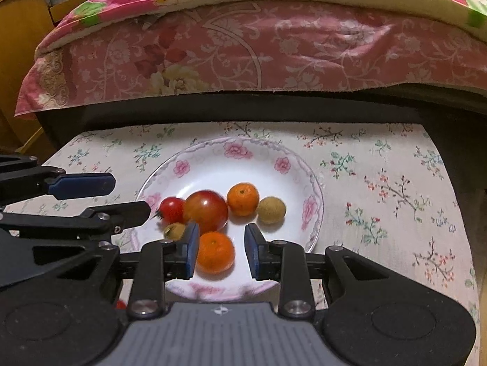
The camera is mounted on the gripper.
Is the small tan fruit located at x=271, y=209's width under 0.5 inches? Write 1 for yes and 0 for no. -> 0
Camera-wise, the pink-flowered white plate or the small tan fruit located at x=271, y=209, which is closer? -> small tan fruit
